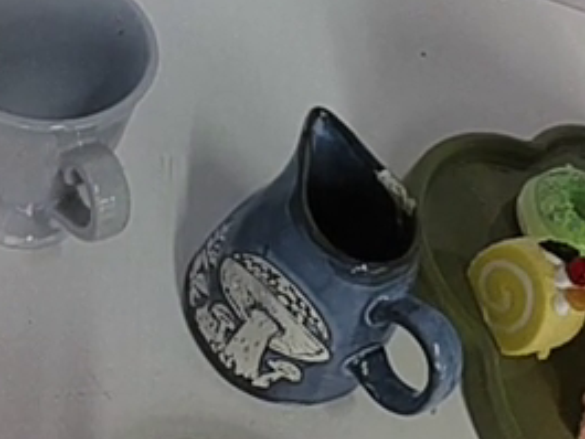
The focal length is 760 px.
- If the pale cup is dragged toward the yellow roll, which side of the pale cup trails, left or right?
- left
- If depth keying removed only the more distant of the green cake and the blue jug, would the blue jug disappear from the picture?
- no
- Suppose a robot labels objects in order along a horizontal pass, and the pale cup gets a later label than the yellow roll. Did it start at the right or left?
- right
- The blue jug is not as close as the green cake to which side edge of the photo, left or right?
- right
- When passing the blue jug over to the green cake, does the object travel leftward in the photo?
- no
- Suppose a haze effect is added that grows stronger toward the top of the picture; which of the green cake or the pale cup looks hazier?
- the pale cup
